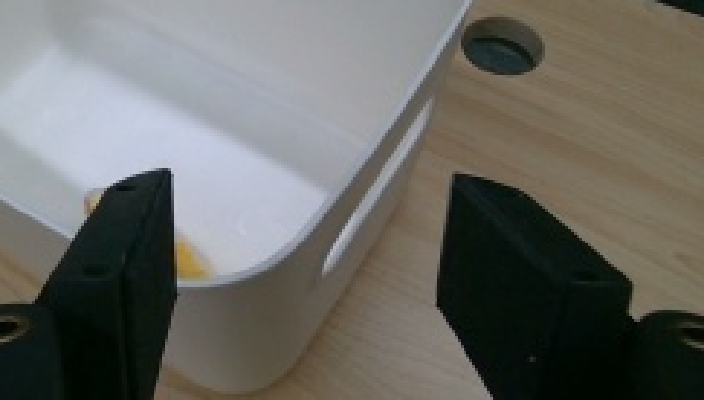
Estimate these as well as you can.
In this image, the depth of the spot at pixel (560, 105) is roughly 388 millimeters.
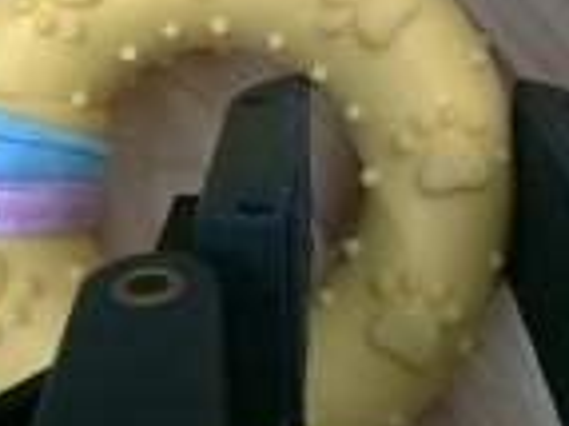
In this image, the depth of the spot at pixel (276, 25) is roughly 92 millimeters.
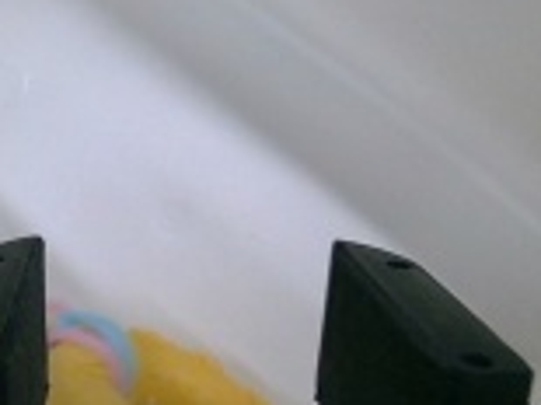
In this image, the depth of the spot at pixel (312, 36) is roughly 263 millimeters.
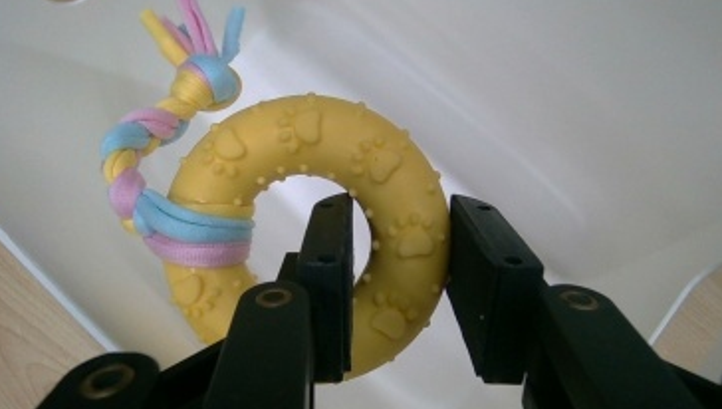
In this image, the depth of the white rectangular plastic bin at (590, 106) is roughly 196 millimeters.
